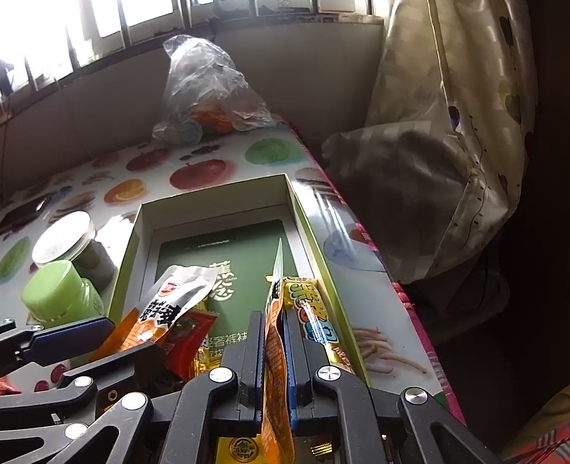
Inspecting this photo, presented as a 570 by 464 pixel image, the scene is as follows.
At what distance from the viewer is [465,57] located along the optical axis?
349 millimetres

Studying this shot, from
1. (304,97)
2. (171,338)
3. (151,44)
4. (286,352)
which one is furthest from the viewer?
(304,97)

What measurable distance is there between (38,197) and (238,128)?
0.434 metres

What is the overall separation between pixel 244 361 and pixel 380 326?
120 mm

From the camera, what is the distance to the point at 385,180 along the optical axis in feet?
1.691

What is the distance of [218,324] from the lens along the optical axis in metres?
0.184

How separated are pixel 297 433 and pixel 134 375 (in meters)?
0.072

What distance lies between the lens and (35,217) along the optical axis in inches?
14.06

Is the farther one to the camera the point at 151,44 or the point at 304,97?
the point at 304,97

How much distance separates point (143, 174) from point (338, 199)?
30.8 centimetres

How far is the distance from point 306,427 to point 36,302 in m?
0.188

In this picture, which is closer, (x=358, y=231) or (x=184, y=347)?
(x=184, y=347)

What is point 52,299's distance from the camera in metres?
0.135

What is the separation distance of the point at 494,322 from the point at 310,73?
31.55 inches

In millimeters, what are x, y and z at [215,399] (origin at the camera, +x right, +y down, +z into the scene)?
(-19, 47, 67)

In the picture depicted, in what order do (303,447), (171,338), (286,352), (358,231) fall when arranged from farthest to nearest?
1. (358,231)
2. (171,338)
3. (303,447)
4. (286,352)

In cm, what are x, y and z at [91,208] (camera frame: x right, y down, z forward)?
(-28.3, -3.8, 34.2)

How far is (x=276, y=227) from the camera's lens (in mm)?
258

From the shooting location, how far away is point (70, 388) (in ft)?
0.209

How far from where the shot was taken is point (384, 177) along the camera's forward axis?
0.516 meters

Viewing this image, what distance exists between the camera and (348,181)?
1.871 ft

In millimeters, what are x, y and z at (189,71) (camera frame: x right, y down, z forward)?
(-153, -267, 389)

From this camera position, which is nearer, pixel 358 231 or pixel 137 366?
pixel 137 366
